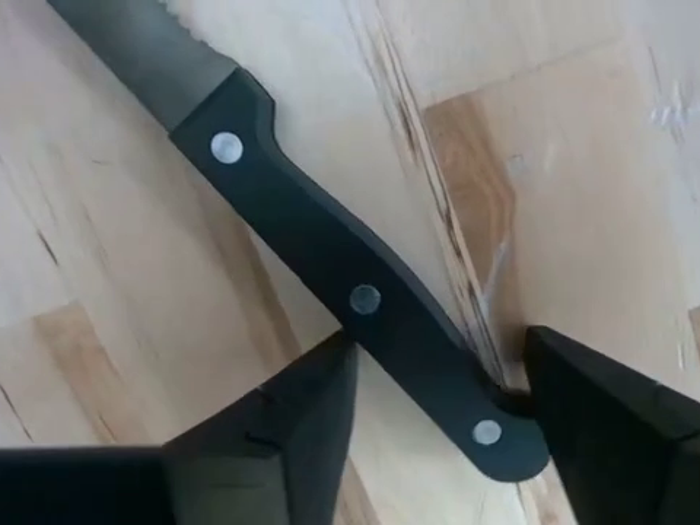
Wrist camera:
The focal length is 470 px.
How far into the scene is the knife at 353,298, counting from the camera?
96 millimetres.
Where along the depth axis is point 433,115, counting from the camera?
98 millimetres.
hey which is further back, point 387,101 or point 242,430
Point 387,101.
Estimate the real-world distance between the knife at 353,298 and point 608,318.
61 millimetres.
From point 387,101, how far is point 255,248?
43 millimetres.
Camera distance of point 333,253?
94 millimetres.
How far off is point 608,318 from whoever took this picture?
104 millimetres.
